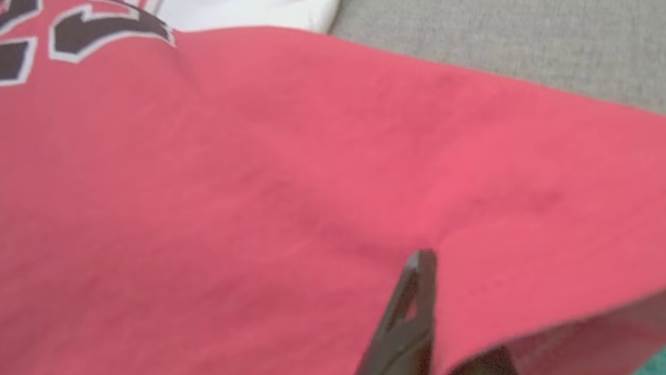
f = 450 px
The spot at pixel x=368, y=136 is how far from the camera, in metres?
0.121
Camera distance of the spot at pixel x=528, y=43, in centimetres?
14.3
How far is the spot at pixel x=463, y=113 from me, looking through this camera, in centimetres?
11.4
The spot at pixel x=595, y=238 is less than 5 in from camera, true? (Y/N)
Y
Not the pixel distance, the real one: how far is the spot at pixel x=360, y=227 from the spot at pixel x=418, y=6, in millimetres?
109
